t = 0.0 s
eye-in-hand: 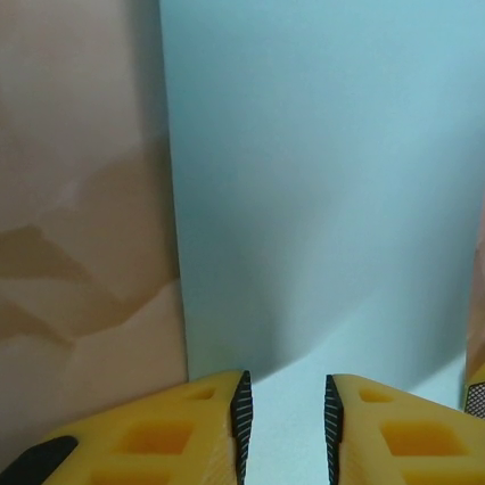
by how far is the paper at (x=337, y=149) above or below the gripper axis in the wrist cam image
Up: 1.9 inches.

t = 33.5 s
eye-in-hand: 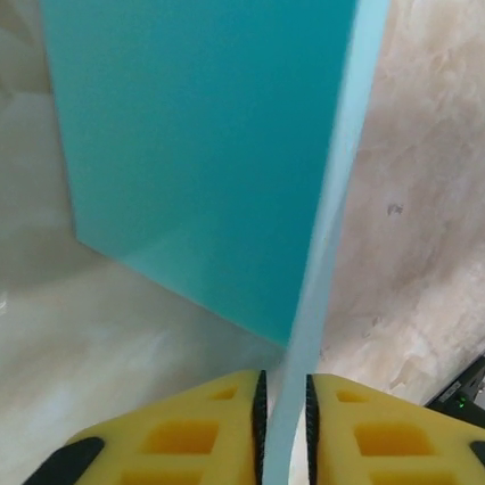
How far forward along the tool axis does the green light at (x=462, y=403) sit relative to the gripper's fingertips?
9.9 inches.

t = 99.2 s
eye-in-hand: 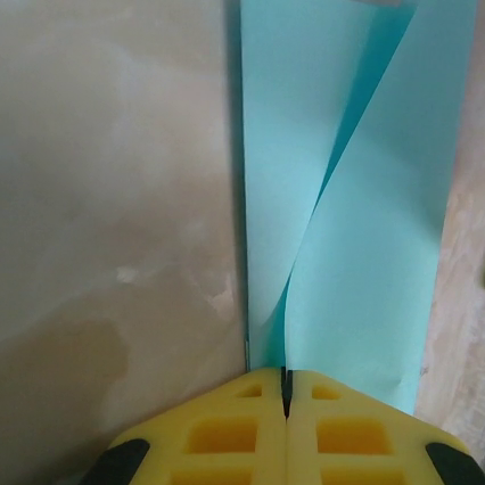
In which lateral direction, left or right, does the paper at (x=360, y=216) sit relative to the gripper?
Right.

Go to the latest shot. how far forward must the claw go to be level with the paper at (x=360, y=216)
0.9 inches.

